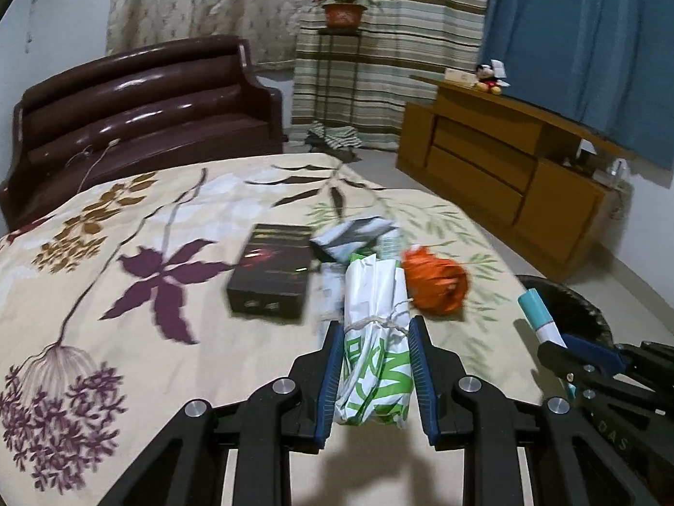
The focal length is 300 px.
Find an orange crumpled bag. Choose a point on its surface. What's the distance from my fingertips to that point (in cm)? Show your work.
Where the fingertips would meet: at (375, 333), depth ≈ 13.1 cm
Orange crumpled bag: at (434, 284), depth ≈ 20.6 cm
Forward = object depth − fingertip depth = 20.6 − 13.1 = 7.5 cm
Right of the fingertips ≈ 4.2 cm
Down from the fingertips ≈ -1.5 cm
Total distance = √(forward² + right² + down²) = √(7.5² + 4.2² + (-1.5)²) = 8.7 cm
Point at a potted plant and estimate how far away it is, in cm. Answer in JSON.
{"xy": [343, 8], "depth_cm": 134.2}
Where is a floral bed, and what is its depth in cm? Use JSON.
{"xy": [130, 318], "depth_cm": 16.6}
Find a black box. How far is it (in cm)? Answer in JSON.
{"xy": [270, 279], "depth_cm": 19.6}
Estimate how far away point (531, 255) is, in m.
1.296
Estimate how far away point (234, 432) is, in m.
0.061
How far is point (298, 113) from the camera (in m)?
2.119
